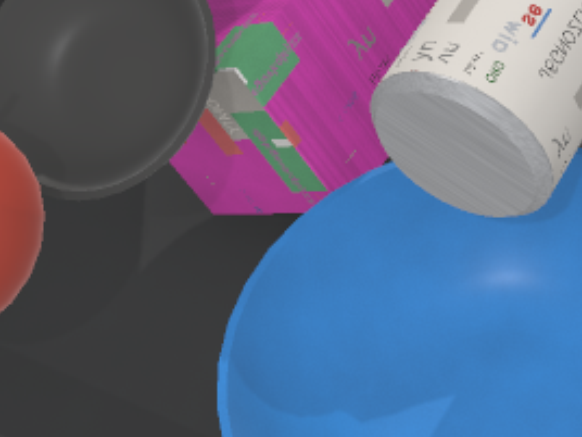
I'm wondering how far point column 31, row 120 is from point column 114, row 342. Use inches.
About 3.4 in
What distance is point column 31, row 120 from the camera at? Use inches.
About 21.9 in
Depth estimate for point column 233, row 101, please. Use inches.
About 21.3 in
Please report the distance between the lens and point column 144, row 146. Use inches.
About 21.3 in
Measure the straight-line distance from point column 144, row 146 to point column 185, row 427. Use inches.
About 3.8 in
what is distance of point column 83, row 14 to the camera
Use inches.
About 22.1 in
